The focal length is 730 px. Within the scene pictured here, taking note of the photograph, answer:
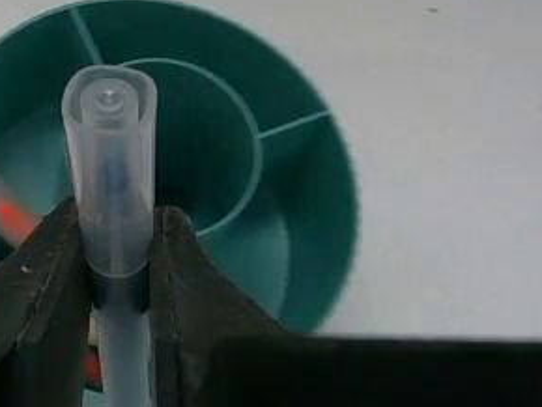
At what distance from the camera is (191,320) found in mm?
88

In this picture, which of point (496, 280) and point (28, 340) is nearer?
point (28, 340)

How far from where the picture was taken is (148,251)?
12.0 centimetres

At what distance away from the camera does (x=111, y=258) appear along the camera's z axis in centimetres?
12.3

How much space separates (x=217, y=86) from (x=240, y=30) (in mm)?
49

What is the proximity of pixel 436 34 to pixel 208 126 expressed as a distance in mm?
225

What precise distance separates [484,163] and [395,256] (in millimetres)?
80

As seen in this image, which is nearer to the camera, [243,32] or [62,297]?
[62,297]

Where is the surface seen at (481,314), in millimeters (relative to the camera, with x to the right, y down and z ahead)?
(98, 52, 373)

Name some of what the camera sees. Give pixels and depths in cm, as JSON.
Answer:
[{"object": "pale blue pen", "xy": [113, 142], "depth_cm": 10.4}, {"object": "round teal tub", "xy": [305, 217], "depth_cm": 30.4}]

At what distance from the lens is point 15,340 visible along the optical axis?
0.254 feet

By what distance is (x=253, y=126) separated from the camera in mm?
234

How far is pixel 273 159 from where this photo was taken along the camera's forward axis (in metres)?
0.29

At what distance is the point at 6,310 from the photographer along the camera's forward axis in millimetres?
87

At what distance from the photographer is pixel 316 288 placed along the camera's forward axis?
0.28 metres

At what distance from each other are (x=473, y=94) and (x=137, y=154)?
348mm

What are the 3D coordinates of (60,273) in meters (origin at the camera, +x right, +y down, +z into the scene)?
(-0.030, 0.010, 0.102)

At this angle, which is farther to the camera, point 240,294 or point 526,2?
point 526,2
